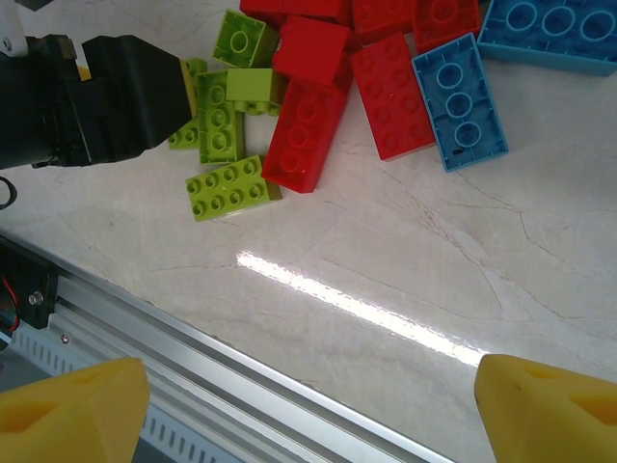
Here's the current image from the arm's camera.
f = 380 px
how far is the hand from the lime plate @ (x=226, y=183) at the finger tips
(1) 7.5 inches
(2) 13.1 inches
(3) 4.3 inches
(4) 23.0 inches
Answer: 1
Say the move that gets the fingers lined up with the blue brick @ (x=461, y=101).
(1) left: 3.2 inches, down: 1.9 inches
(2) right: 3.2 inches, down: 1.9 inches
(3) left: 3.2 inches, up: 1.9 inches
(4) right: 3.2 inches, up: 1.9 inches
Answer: 4
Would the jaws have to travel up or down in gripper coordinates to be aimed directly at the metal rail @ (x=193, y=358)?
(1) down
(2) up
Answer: 1
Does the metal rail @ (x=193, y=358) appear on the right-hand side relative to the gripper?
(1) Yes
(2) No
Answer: 2
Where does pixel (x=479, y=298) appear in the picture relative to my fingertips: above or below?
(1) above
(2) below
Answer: 1
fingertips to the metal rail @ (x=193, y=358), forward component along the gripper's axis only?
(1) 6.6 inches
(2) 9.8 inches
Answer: 1
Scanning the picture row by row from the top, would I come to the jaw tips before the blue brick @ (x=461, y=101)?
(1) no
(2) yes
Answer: 1
